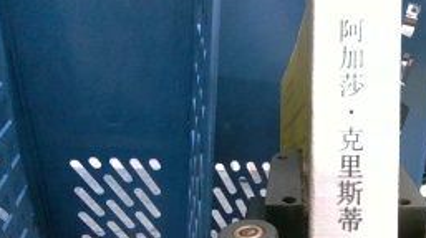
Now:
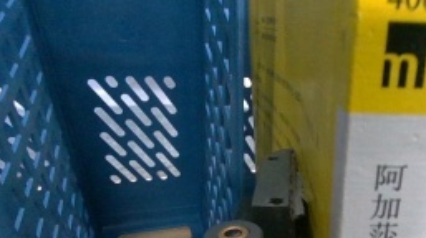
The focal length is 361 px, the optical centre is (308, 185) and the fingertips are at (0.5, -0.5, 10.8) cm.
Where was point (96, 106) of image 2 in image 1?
[77, 186]
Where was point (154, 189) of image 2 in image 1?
out of view
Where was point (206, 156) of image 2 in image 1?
out of view
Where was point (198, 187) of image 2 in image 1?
out of view
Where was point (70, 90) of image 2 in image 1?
[50, 169]
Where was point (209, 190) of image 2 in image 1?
out of view
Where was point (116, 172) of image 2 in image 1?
out of view
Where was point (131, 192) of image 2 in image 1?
out of view
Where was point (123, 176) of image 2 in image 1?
out of view
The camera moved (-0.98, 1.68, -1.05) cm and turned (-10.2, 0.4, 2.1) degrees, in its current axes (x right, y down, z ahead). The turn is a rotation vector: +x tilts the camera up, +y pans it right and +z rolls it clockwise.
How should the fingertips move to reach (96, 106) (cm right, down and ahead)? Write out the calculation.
Match in image 1: (77, 186)
Lens distortion: small
Corrected for the turn = (77, 186) rotated by (10.2, -0.4, -2.1) degrees = (69, 130)
Parallax in x = 69 - 96 = -27 px
Pixels from centre = 69 - 308 = -239 px
Depth = (focal length * move right - pixels from centre * move ahead) / parallax = (361 * (-0.98) - (-239) * (-1.05)) / (-27) = (-353.78 - 250.95) / (-27) = -604.73 / (-27) = 22.4 cm
Right of the camera = (x - centre x) * depth / focal length = (96 - 308) * 22.4 / 361 = -13.2 cm
Down from the camera = (y - centre y) * depth / focal length = (106 - 185) * 22.4 / 361 = -4.9 cm
Offset = (right, down, depth) - fingertips = (-13.2, -4.9, 22.4) - (0.5, -0.5, 10.8) = (-13.7, -4.4, 11.6) cm
Between the fingers? no
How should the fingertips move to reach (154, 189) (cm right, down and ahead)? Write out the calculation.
Match in image 1: out of view, so can't triangulate
Estimated depth: about 28.3 cm
Right of the camera = (x - centre x) * depth / focal length = (154 - 308) * 28.3 / 361 = -12.1 cm
Down from the camera = (y - centre y) * depth / focal length = (189 - 185) * 28.3 / 361 = 0.3 cm
Offset = (right, down, depth) - fingertips = (-12.1, 0.3, 28.3) - (0.5, -0.5, 10.8) = (-12.6, 0.8, 17.5) cm
Between the fingers? no
